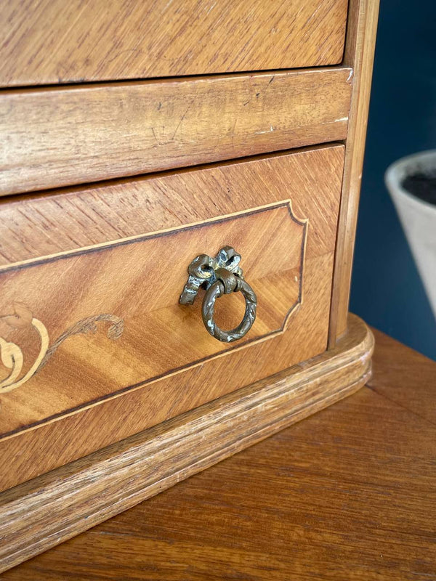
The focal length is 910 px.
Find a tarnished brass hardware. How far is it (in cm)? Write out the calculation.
Location: (218, 286)
Edge pixels: (206, 254), (236, 340)
Size in pixels = sqrt((236 - 206)^2 + (340 - 254)^2) = 91 px
Real size ≈ 4.2 cm
Depth = focal length * real size / size in pixels = 910 * 4.2 / 91 = 42.0 cm
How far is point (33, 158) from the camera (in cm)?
36.3
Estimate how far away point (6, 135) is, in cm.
35.5
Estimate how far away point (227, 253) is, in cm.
43.0
